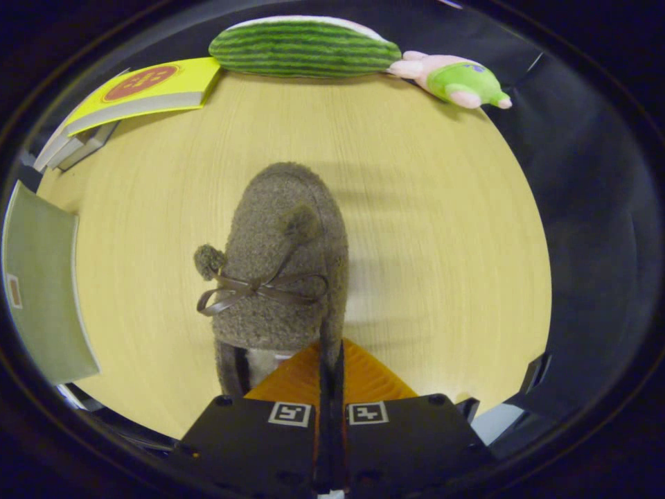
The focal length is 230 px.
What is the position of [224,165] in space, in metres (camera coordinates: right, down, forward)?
(-0.114, -0.103, 0.208)

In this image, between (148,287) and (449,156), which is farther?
(449,156)

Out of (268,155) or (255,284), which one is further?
(268,155)

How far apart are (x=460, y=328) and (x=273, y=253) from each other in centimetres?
20.1

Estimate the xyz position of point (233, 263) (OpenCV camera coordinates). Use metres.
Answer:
(-0.054, 0.009, 0.116)

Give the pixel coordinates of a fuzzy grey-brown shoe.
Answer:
[285, 263]

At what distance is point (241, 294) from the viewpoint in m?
0.11

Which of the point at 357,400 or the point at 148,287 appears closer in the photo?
the point at 357,400

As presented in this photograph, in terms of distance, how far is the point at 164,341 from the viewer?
16.1cm

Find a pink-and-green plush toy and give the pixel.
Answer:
(455, 80)

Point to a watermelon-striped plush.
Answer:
(304,47)

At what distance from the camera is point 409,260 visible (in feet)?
0.67

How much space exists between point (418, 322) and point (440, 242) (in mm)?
94

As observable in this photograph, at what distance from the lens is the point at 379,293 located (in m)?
0.19

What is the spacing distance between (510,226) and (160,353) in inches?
17.71

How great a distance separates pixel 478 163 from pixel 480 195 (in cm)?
7.0

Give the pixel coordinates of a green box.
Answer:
[43, 284]

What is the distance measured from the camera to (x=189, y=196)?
196 millimetres

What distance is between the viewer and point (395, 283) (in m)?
0.20

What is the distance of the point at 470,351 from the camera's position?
18.8 centimetres

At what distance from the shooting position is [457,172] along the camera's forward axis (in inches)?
9.54
